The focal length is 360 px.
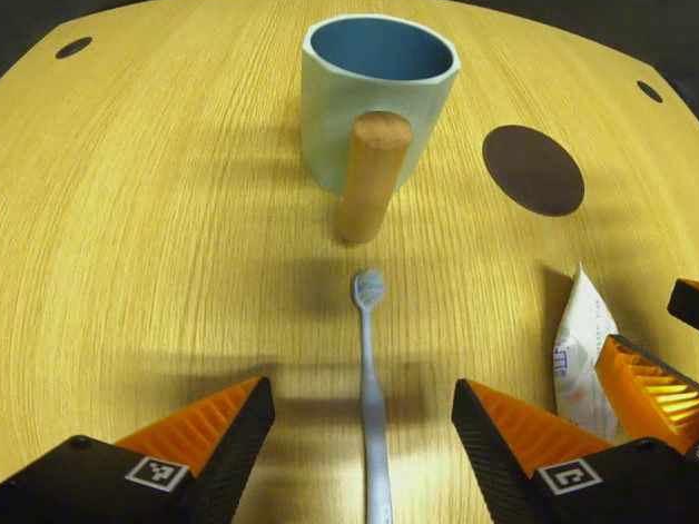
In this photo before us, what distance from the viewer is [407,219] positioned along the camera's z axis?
20.9 centimetres

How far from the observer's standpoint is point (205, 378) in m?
0.16

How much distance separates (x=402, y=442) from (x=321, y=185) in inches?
6.78

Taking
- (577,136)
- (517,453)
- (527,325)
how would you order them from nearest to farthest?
(517,453)
(527,325)
(577,136)

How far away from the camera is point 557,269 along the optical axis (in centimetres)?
20.3

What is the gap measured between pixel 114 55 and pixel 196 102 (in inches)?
7.22

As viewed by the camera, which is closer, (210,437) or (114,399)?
(210,437)

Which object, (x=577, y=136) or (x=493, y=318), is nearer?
(x=493, y=318)

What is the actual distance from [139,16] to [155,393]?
50.7 cm

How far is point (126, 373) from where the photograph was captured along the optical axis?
0.16 m

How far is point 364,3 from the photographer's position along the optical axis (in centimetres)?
33.1

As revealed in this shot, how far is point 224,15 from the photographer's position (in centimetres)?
29.6

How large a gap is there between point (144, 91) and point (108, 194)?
0.12 m

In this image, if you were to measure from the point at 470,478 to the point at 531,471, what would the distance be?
102mm

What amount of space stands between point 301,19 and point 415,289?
34.3 centimetres

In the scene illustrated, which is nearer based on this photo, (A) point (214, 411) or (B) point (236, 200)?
(A) point (214, 411)

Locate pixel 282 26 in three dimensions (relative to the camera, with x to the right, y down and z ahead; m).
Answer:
(-0.073, -0.274, 0.287)

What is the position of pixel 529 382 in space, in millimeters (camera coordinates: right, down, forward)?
(101, 80, 175)

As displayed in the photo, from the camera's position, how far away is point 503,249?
0.20 meters

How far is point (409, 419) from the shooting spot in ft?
0.54

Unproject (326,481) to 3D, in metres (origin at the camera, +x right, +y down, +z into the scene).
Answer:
(-0.013, 0.127, 0.148)

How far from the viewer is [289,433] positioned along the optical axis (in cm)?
15.7

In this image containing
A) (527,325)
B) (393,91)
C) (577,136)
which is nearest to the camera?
(393,91)
